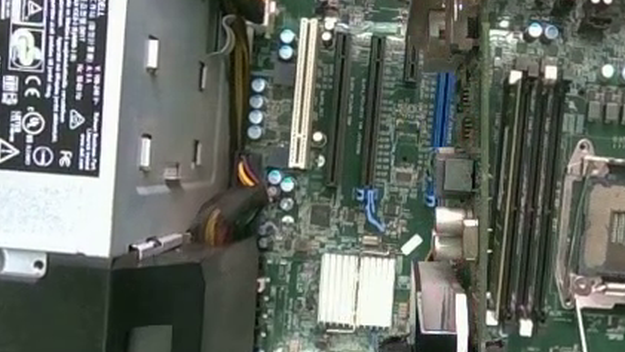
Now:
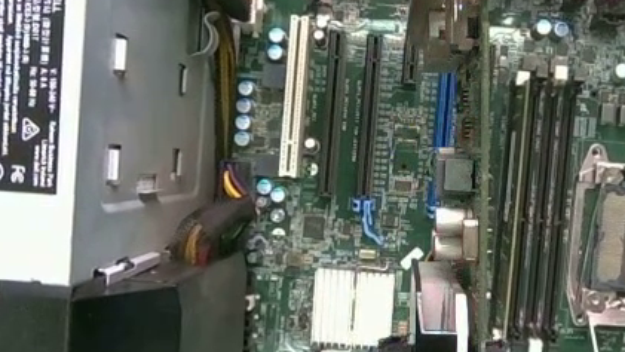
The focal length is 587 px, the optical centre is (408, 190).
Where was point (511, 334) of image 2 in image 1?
[503, 316]
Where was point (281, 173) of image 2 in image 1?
[290, 164]
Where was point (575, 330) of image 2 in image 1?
[563, 313]
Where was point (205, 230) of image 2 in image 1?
[223, 214]
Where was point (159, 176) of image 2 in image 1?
[181, 164]
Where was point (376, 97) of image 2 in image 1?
[379, 94]
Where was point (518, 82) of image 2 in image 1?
[511, 81]
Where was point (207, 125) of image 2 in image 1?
[222, 119]
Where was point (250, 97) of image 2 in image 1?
[262, 93]
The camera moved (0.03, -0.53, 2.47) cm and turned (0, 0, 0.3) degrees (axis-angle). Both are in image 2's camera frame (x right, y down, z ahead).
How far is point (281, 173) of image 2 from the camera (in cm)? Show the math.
Match in image 1: (290, 164)
Lens distortion: small
With the camera's turn undone = (290, 164) rotated by (0, 0, -0.3) degrees = (290, 165)
Shift in x = 290 - 281 = 9 px, too small to triangulate
Depth ~ 30.8 cm
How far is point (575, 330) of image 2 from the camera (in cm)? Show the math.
Match in image 1: (563, 313)
Lens distortion: small
With the camera's turn undone = (563, 313) rotated by (0, 0, -0.3) degrees = (564, 312)
Shift in y = 312 - 330 = -18 px
Pixels from centre = 312 - 190 = 122 px
Depth = (focal length * move down - pixels from centre * move ahead) / shift = (587 * (-0.53) - 122 * 2.47) / (-18) = (-311.11 - 301.34) / (-18) = -612.45 / (-18) = 34.0 cm
